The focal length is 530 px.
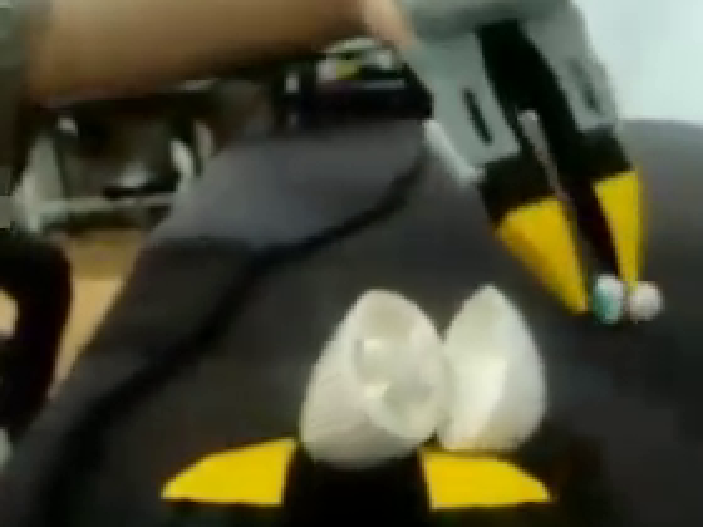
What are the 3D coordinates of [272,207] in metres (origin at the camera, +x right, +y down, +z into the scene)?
(-0.053, -0.038, 0.355)

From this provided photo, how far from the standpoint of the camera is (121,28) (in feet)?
0.802

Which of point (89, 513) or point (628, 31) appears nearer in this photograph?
point (89, 513)

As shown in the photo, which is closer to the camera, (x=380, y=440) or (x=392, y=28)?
(x=380, y=440)

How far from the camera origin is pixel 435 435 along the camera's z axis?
4.33 inches

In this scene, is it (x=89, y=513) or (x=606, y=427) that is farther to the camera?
(x=606, y=427)

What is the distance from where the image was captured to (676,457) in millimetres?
119

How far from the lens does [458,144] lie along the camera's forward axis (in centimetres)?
20.0

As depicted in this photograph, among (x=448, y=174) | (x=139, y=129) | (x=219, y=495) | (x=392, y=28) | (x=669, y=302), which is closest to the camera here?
(x=219, y=495)

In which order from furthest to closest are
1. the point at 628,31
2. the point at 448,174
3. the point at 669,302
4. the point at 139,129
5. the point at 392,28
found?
1. the point at 139,129
2. the point at 628,31
3. the point at 448,174
4. the point at 392,28
5. the point at 669,302

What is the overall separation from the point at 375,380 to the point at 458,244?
6.87 inches

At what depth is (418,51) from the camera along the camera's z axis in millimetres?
207

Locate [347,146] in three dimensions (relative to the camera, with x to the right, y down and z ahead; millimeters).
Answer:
(-4, -122, 548)

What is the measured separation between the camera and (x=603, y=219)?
0.195 m

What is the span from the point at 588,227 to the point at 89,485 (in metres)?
0.205

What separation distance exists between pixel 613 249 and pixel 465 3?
11.3 centimetres

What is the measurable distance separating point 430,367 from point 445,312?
0.317 feet

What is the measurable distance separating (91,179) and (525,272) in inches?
79.13

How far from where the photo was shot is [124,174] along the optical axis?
6.164 ft

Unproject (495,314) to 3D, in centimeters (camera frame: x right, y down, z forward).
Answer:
(3.4, 1.3, 12.3)

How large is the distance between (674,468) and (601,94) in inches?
6.07

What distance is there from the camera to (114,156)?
185.1cm

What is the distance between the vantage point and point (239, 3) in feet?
0.835
